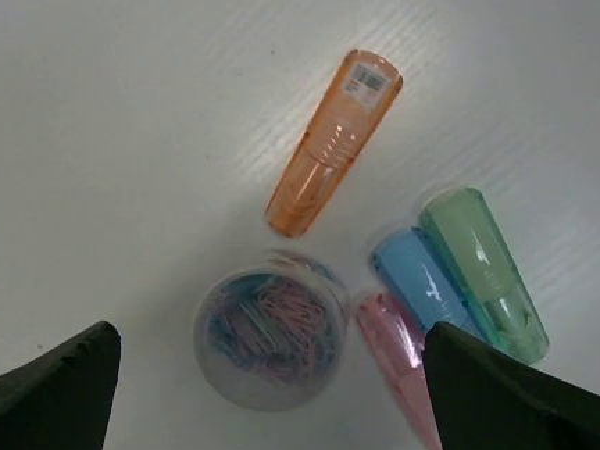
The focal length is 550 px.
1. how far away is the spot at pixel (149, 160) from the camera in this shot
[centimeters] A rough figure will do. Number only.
25
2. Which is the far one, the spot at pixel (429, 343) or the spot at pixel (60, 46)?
spot at pixel (60, 46)
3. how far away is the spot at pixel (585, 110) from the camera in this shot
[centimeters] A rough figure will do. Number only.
23
